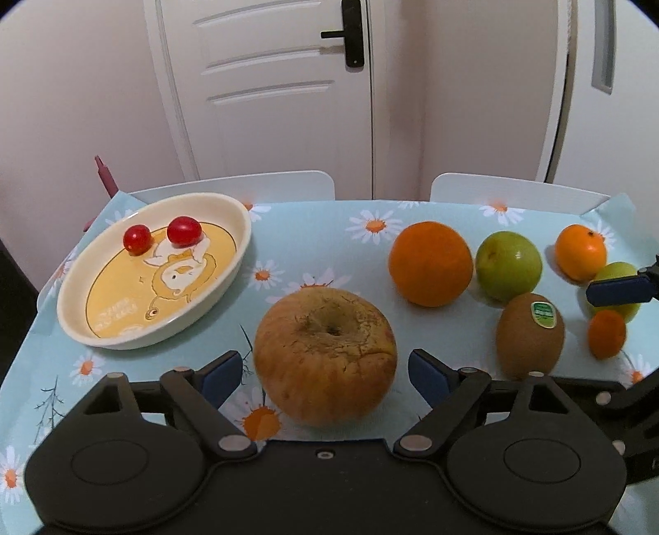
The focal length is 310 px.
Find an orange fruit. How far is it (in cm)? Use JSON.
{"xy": [431, 264], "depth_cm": 18.9}
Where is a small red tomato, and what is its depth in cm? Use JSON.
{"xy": [184, 231], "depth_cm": 27.0}
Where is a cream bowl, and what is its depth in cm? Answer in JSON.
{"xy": [152, 273], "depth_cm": 25.8}
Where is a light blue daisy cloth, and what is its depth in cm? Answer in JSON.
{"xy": [333, 244], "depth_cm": 27.5}
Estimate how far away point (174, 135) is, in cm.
107.5
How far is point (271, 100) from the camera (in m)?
0.990
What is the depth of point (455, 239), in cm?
19.7
